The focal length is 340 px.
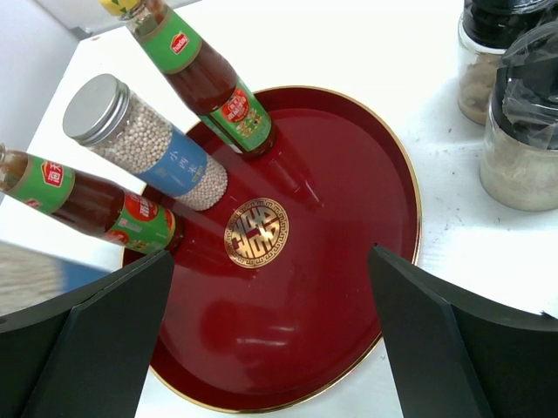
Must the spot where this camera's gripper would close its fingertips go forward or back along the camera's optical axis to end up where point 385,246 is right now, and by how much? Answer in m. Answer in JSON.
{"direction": "forward", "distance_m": 0.121}

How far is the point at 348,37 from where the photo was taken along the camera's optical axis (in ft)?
1.225

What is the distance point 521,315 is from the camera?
2.93 inches

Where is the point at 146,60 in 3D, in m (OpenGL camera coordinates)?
(-0.215, 0.243, -0.544)

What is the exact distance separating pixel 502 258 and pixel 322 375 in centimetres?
15.4

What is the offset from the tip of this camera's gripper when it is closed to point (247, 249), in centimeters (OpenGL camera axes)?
(-2.7, -1.6, -17.8)

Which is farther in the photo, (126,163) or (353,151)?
(353,151)

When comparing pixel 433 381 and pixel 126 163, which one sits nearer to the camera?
pixel 433 381

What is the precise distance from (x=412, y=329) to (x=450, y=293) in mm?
16

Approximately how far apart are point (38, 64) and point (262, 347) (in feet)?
2.442

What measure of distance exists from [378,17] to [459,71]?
0.505 ft

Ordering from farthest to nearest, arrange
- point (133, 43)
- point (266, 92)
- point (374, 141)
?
point (133, 43), point (266, 92), point (374, 141)

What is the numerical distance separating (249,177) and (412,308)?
0.275 m

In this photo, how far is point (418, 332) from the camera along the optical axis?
9.5 cm

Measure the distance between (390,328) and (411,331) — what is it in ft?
0.069

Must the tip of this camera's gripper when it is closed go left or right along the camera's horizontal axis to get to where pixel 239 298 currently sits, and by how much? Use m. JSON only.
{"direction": "left", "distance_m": 0.033}

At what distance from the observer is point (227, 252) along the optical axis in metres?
0.335

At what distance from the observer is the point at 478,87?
24.6cm

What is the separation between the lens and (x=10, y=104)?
0.646 m

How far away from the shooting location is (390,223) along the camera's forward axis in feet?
0.900

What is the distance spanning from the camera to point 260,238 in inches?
12.79

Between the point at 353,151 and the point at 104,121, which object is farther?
the point at 353,151

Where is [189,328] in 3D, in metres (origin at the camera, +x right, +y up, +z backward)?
(-0.086, -0.111, -0.324)

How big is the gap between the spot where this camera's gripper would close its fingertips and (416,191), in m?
0.151

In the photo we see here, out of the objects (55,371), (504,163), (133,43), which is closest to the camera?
(55,371)

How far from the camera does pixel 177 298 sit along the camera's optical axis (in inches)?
13.50

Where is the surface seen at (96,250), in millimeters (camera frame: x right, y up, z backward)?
(-231, -48, -428)
